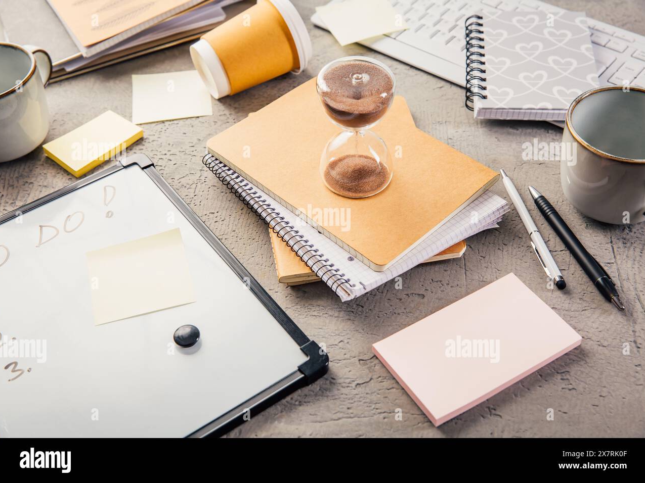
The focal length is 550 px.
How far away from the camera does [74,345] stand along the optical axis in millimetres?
610

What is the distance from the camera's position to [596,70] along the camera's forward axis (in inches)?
34.5

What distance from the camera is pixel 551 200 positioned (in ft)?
2.48

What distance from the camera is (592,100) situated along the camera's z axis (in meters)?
0.71

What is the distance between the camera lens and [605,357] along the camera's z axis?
60 centimetres

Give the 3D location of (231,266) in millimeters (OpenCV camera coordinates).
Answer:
(-112, 30, 676)

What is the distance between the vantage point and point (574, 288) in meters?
0.66

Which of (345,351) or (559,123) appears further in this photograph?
(559,123)

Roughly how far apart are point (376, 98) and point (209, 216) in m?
0.28

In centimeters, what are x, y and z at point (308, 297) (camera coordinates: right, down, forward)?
(-2, 7, 66)

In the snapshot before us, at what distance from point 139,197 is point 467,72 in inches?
21.8

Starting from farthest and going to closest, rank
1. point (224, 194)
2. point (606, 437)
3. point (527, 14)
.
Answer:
point (527, 14), point (224, 194), point (606, 437)

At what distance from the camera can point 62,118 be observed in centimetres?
91

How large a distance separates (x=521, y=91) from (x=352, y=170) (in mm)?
327

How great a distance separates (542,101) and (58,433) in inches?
30.6

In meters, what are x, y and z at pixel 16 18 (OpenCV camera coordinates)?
(-0.58, -0.42, 1.04)

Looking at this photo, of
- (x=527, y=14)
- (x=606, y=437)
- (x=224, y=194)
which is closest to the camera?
(x=606, y=437)

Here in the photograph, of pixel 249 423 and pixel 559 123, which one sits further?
pixel 559 123

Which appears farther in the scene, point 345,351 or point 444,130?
point 444,130

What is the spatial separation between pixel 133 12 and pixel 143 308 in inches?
23.9

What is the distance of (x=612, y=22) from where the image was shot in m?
1.05

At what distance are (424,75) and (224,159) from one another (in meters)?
0.40

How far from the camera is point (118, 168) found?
2.63 feet
